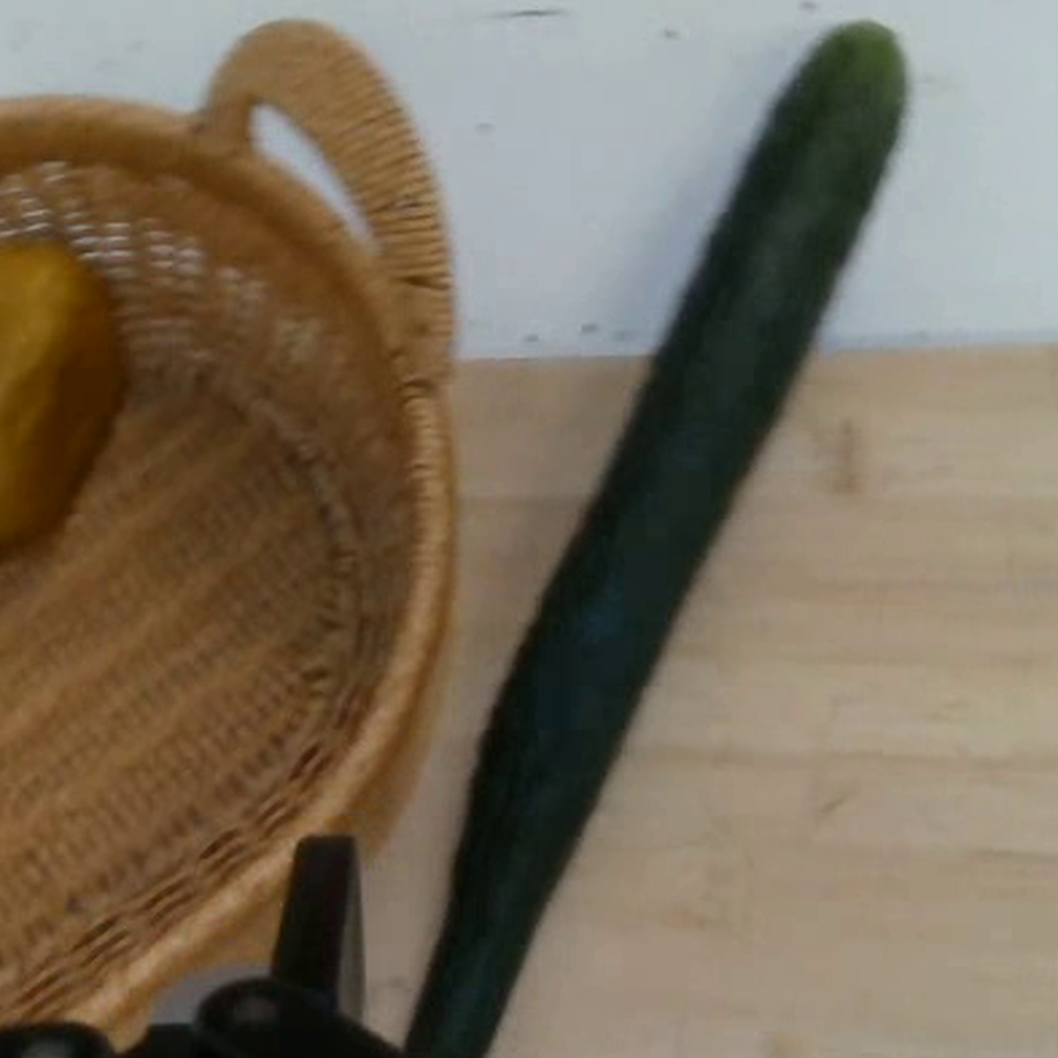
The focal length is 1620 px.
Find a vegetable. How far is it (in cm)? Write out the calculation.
Position in the image: (736, 345)
Edges: (588, 511), (698, 562)
Apparent span = sqrt((698 - 588)^2 + (562 - 511)^2) = 121 px
Real span: about 3.3 cm
Depth = focal length * real span / apparent span = 1620 * 3.3 / 121 = 44.2 cm
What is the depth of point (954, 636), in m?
0.434
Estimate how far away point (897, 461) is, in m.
0.455
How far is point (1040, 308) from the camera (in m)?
0.474
